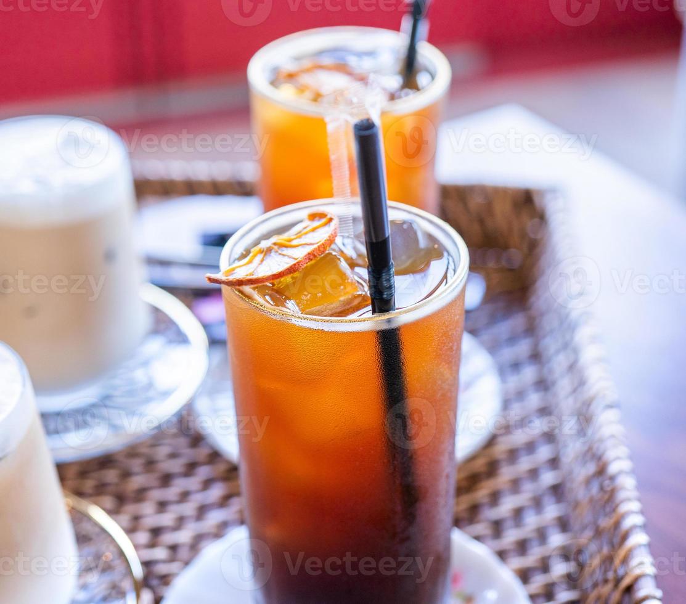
Does the amber colored drink @ [351, 420] measure wider than 3 cm across?
A. Yes
B. No
A
Determine the physical width of the second tall glass of iced drink @ [305, 111].
A. 28.2 cm
B. 8.1 cm
C. 15.1 cm
D. 52.7 cm
B
How long is the white ceramic saucer @ [469, 404] physically?
A. 24.0 cm
B. 7.1 cm
C. 13.0 cm
C
Measure the straw wrapper @ [343, 140] to the black drinking straw @ [384, 306], straight line.
A. 6.7 cm
B. 13.2 cm
A
